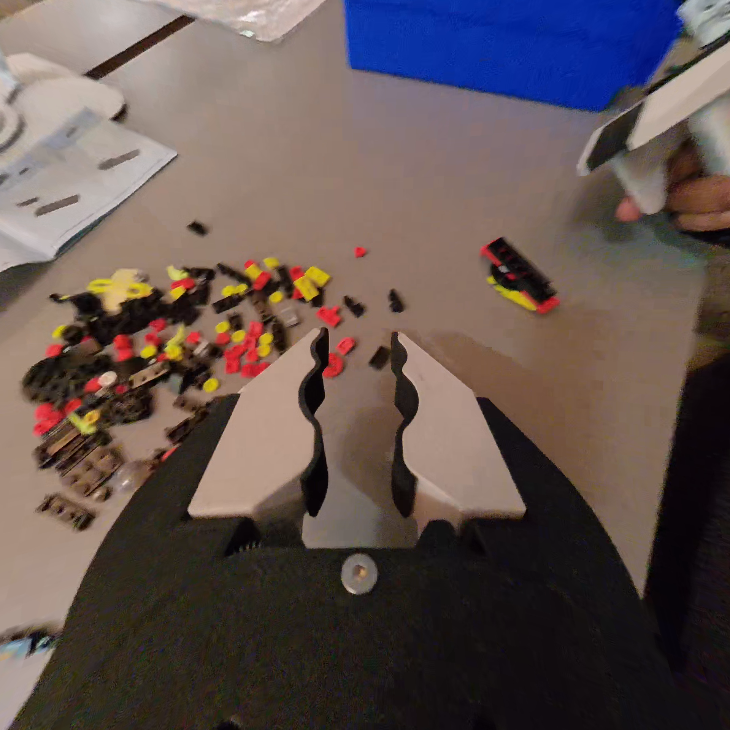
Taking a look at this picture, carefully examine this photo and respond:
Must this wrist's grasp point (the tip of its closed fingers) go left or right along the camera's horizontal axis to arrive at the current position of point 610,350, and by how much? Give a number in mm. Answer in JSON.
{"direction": "right", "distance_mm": 169}

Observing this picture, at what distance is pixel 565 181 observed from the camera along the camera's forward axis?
27.2cm

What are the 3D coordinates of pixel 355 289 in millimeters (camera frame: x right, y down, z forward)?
(-7, -56, 226)

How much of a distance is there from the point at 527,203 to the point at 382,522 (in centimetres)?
27.5

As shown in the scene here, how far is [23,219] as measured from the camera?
235 millimetres

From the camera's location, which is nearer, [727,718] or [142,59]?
[727,718]

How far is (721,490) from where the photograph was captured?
0.524 feet

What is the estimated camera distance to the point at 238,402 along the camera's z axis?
0.299 feet

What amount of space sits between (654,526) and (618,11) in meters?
0.378

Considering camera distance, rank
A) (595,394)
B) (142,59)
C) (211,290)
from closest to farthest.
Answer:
(595,394) < (211,290) < (142,59)

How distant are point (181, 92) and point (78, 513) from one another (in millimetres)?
381

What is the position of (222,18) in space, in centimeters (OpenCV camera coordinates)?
(-16.6, -40.2, 35.6)

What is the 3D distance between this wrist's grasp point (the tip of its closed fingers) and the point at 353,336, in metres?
0.060

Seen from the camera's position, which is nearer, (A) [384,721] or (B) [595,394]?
(A) [384,721]

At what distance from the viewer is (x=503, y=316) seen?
22.0 centimetres

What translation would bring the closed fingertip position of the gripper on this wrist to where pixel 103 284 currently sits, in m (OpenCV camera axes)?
(-0.186, -0.043, 0.065)

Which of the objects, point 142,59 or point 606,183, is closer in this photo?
point 606,183

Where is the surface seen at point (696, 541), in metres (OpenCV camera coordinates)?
(0.170, 0.090, 0.157)

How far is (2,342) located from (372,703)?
29.7cm

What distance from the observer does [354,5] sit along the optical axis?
280 mm

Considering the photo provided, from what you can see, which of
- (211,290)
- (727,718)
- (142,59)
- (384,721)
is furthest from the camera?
(142,59)

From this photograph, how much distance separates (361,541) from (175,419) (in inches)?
5.19

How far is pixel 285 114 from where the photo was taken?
0.299m

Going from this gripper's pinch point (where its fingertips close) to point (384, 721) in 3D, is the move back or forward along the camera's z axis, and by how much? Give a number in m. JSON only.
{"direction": "back", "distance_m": 0.116}

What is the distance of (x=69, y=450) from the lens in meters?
0.175

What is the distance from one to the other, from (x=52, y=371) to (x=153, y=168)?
18.9cm

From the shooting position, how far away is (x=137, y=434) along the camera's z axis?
18.3 cm
